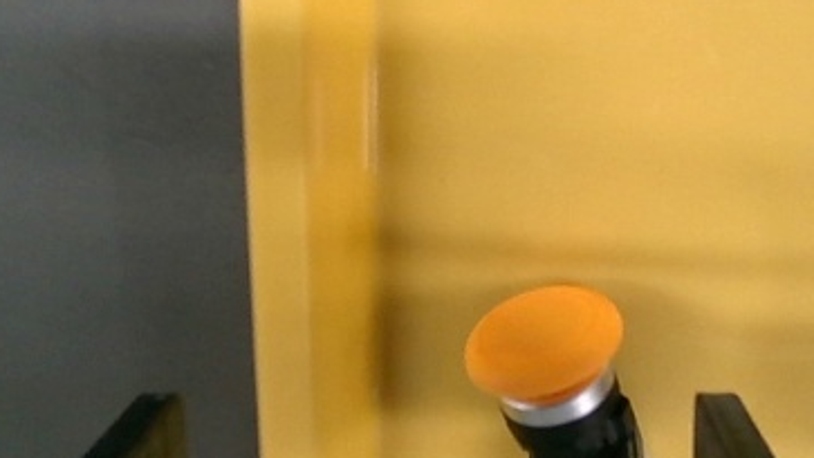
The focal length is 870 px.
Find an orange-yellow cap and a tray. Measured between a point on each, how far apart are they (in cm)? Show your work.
Orange-yellow cap: at (546, 340), depth ≈ 21.7 cm
Tray: at (685, 57), depth ≈ 21.6 cm
Offset in the image plane ≈ 7.9 cm
Depth offset = 21.7 − 21.6 = 0.1 cm
Distance = √(offset in the image plane² + depth offset²) = √(7.9² + 0.1²) = 7.9 cm
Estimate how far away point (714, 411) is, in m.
0.139
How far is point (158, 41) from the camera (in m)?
0.231
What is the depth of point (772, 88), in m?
0.216
